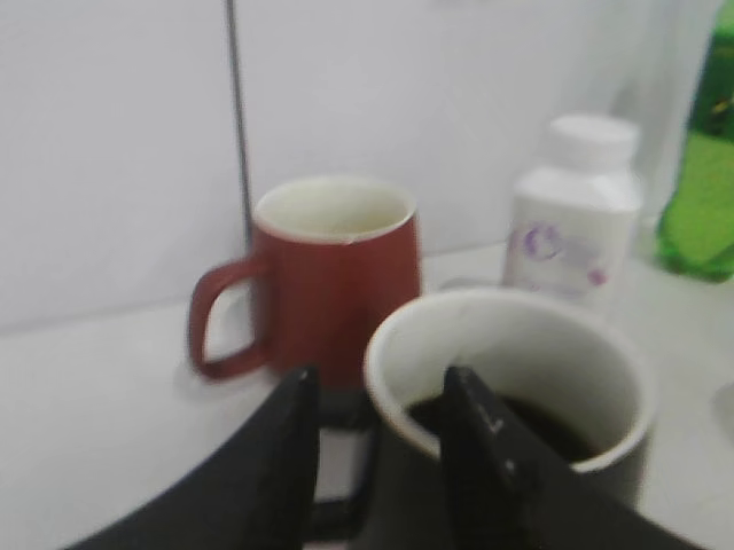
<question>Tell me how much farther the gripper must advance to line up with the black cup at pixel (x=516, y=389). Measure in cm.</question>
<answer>~7.6 centimetres</answer>
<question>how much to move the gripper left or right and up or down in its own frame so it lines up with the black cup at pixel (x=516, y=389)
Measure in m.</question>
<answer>Right: 0.051 metres, then down: 0.043 metres</answer>
